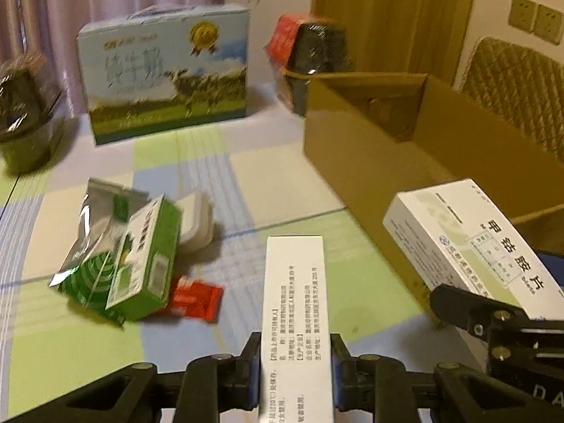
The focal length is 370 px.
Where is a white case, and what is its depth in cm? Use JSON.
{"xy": [200, 226], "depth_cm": 34.2}
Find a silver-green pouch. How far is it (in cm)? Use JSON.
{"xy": [95, 245], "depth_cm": 31.1}
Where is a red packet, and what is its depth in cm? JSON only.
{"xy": [197, 299], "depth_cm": 31.6}
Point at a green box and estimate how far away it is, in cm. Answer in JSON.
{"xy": [149, 260], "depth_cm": 29.3}
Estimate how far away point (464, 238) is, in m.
0.188
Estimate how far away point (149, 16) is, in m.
0.442
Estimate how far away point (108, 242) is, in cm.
32.1
